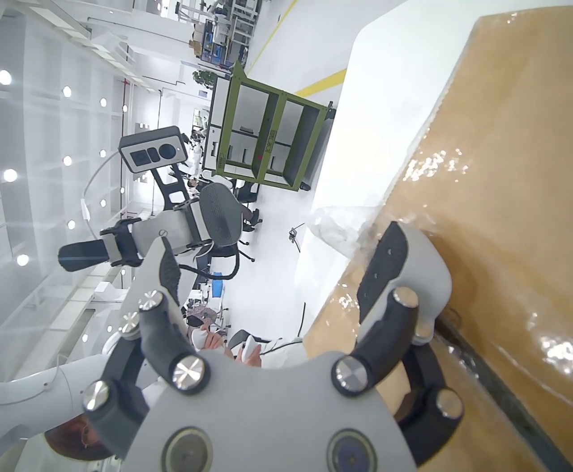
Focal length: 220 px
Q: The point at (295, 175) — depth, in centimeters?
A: 168.6 centimeters
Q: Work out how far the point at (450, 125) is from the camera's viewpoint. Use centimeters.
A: 9.5 centimeters
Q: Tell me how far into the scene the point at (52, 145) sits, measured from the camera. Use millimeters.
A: 3918 millimeters
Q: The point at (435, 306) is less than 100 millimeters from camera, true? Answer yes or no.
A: yes
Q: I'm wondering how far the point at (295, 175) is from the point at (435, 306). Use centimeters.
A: 167.0 centimeters
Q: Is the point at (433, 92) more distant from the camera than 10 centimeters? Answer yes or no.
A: yes
